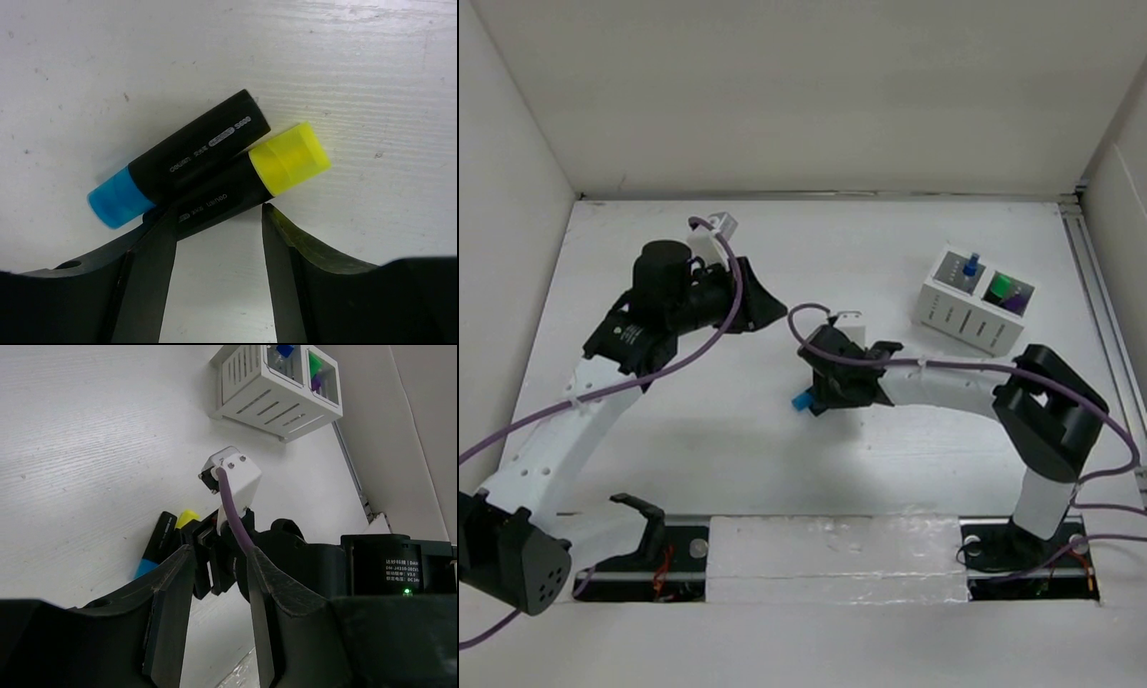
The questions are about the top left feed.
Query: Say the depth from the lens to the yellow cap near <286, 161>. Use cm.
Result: 13.4 centimeters
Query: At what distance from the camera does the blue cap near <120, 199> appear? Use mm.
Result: 149 millimeters
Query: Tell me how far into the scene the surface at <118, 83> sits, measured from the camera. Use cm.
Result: 14.6 centimeters
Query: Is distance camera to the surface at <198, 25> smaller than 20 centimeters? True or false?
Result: true
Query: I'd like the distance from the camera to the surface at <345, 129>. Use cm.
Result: 14.1 centimeters
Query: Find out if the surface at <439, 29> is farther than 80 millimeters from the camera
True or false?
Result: true
